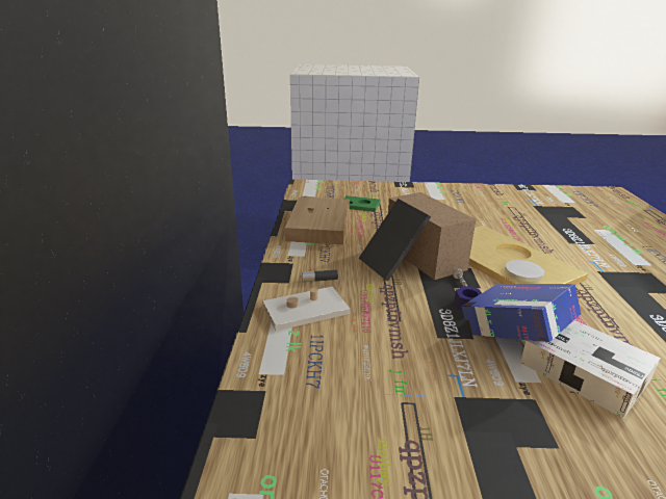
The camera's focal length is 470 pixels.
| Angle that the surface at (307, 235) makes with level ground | 90 deg |
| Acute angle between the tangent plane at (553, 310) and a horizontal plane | 65 deg |
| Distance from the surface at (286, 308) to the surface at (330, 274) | 0.097m |
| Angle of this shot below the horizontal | 27 deg |
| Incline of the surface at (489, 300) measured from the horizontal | 25 deg |
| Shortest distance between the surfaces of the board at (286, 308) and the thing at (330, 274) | 0.025m |
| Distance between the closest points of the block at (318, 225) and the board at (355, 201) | 0.011m |
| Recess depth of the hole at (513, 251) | 0.006m |
